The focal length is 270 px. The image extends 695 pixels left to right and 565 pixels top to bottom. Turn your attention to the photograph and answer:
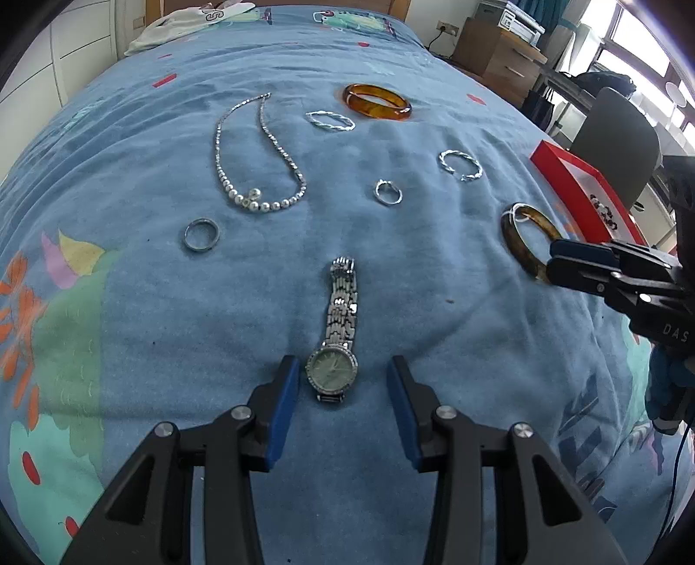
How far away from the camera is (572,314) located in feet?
0.491

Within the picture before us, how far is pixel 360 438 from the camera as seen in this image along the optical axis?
103 mm

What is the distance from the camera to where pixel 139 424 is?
8.4 centimetres

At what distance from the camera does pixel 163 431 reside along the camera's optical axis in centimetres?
6.1

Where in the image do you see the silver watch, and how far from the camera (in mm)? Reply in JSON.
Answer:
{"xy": [332, 376], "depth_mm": 113}

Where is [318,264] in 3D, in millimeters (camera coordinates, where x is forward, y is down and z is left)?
(135, -14, 13)

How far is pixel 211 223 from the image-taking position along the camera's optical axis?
0.434 ft

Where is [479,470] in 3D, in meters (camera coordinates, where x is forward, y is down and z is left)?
(0.049, 0.044, -0.034)

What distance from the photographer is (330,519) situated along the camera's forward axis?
0.273 feet

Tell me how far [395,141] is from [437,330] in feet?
0.518

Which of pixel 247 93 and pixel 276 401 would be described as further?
pixel 247 93

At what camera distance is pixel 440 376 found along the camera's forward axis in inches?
4.64

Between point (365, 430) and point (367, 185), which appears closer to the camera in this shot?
point (365, 430)

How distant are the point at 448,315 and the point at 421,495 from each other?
91mm

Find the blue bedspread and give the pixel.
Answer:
(130, 144)

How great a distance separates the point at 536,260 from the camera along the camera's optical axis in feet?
0.502

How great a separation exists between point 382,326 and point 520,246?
4.80 inches

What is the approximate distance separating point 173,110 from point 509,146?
401mm

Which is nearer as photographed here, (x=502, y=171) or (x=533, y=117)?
(x=502, y=171)
